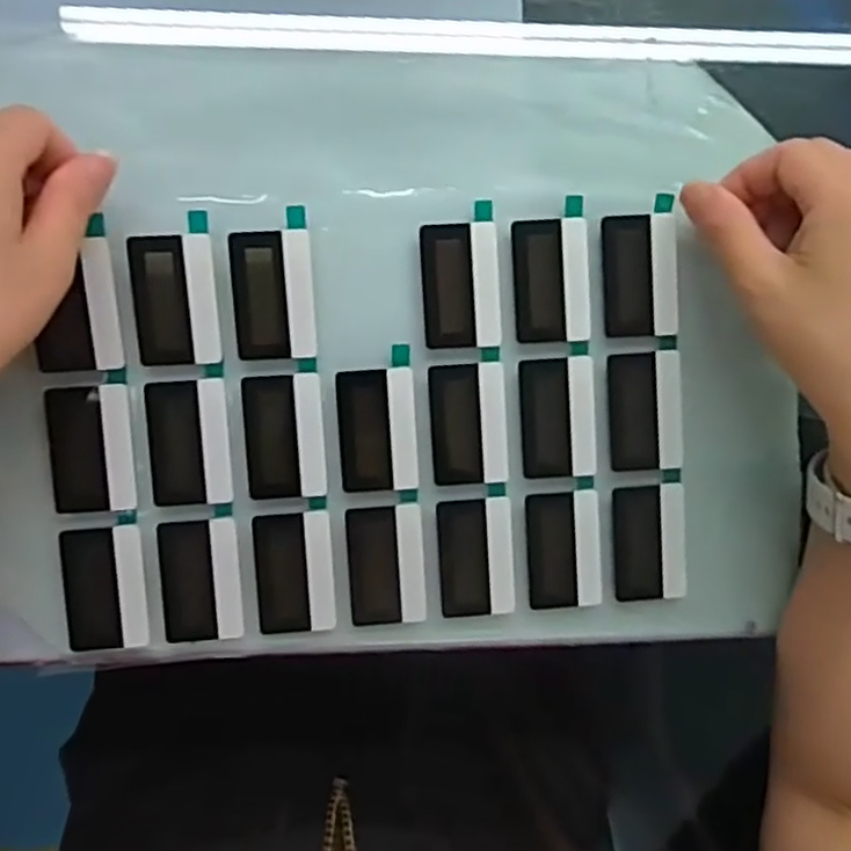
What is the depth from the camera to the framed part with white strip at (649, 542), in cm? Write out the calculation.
Opposite edges: (648, 486), (653, 599)
Actual size across the view ~ 5.3 cm
Size in pixels = sqrt((653 - 648)**2 + (599 - 486)**2) = 113 px
Focal length ~ 790 px
Distance = focal length * actual size / size in pixels = 790 * 5.3 / 113 = 37.1 cm
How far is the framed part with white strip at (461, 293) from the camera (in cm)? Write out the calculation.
Opposite edges: (457, 223), (464, 347)
Actual size across the view ~ 5.5 cm
Size in pixels = sqrt((464 - 457)**2 + (347 - 223)**2) = 124 px
Distance = focal length * actual size / size in pixels = 790 * 5.5 / 124 = 35.0 cm
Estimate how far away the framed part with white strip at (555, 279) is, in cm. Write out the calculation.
Opposite edges: (548, 220), (554, 342)
Actual size across the view ~ 5.4 cm
Size in pixels = sqrt((554 - 548)**2 + (342 - 220)**2) = 122 px
Distance = focal length * actual size / size in pixels = 790 * 5.4 / 122 = 35.0 cm
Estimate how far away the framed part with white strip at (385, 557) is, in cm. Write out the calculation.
Opposite edges: (384, 507), (391, 623)
Actual size across the view ~ 5.3 cm
Size in pixels = sqrt((391 - 384)**2 + (623 - 507)**2) = 116 px
Distance = focal length * actual size / size in pixels = 790 * 5.3 / 116 = 36.1 cm
